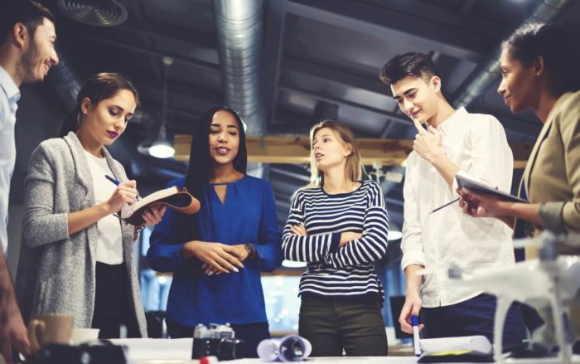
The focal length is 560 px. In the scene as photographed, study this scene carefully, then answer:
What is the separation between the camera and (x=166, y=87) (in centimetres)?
734

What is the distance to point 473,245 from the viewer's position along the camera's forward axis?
1854mm

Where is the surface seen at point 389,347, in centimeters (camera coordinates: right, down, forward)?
(96, 160, 538)

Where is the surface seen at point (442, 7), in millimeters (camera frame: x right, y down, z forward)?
(1276, -1459, 4648)

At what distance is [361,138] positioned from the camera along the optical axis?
632 cm

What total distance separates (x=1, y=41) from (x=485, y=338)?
144 cm

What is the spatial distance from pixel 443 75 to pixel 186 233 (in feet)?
13.9

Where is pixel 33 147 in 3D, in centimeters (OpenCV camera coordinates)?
(-331, -45, 719)

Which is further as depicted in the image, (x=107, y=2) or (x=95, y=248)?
(x=107, y=2)

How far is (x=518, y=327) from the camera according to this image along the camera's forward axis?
1717 mm

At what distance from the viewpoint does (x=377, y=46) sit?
5.28m

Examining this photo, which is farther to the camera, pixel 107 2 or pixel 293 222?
pixel 107 2

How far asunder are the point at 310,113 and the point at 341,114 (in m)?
0.50

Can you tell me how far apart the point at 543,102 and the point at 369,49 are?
13.6 ft

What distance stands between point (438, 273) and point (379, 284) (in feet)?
0.88

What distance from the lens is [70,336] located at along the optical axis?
99 cm

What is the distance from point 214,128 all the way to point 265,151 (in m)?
4.09

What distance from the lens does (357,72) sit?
585cm

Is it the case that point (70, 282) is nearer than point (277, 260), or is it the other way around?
point (70, 282)

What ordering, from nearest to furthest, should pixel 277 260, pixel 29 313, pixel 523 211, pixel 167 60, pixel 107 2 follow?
pixel 523 211
pixel 29 313
pixel 277 260
pixel 107 2
pixel 167 60

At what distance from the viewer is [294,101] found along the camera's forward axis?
7188 millimetres

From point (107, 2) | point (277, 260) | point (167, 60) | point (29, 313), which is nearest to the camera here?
point (29, 313)

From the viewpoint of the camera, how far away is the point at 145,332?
73.2 inches
